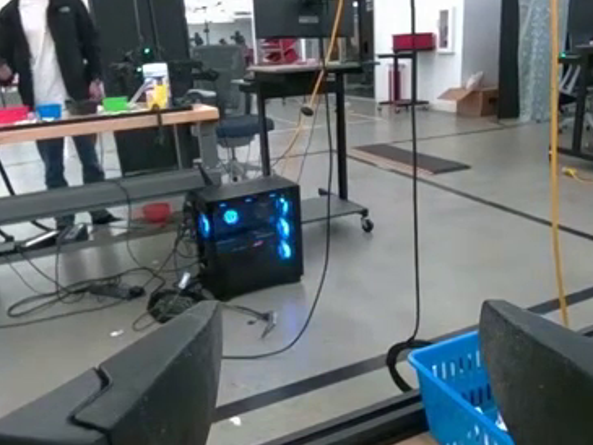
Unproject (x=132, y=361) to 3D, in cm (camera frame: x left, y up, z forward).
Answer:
(2.4, -2.0, 7.6)

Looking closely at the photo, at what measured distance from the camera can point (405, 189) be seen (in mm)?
3072

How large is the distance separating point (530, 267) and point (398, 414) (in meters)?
1.912

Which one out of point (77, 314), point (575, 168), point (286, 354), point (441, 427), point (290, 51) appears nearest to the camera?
point (441, 427)

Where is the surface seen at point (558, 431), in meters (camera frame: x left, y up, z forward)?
(-0.040, -0.032, 0.078)

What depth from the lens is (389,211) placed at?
9.112ft

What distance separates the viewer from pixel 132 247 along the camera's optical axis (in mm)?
2591

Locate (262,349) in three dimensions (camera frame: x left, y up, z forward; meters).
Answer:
(0.109, -0.405, 1.669)

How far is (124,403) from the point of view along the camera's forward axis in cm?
6.4

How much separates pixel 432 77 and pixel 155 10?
2742 millimetres

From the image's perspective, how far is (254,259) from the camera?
2072 mm

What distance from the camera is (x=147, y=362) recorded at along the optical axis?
2.99 inches

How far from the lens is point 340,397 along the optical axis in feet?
4.676

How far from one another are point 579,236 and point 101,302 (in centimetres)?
205.2

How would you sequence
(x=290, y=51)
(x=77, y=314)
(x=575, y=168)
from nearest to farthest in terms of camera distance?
(x=77, y=314) < (x=290, y=51) < (x=575, y=168)

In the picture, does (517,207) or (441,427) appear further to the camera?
(517,207)

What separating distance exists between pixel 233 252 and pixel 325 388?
2.473ft

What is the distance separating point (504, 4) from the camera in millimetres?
4295

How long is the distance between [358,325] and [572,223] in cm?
132.6

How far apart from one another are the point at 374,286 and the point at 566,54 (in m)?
2.354

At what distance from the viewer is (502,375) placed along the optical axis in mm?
94

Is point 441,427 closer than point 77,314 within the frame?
Yes

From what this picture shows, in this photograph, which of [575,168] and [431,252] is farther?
[575,168]
